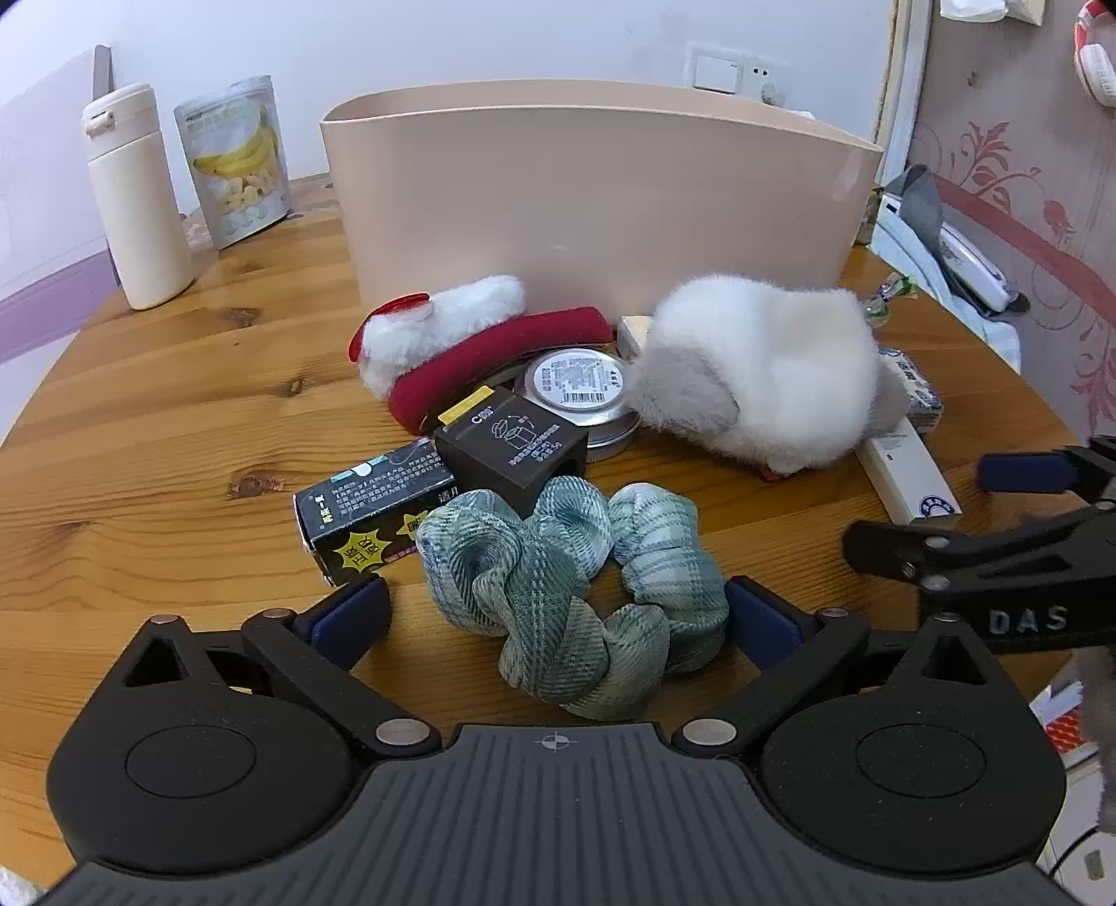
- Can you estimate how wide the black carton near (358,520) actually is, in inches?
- 1.3 inches
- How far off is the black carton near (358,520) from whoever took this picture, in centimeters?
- 14.4 centimeters
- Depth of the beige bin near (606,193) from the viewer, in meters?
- 0.190 meters
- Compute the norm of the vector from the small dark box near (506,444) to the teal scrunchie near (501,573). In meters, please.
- 0.054 meters
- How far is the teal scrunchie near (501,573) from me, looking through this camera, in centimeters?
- 11.3 centimeters
